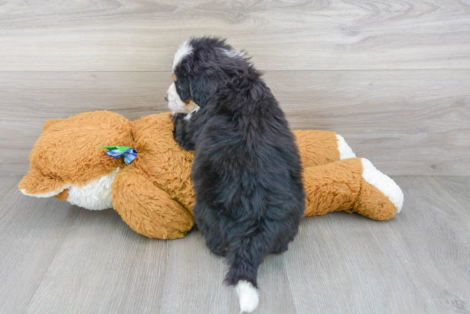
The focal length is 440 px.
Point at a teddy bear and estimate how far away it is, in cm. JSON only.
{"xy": [170, 168], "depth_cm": 67.1}
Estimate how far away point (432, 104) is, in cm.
83.7
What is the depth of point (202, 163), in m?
0.61
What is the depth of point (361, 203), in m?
0.73
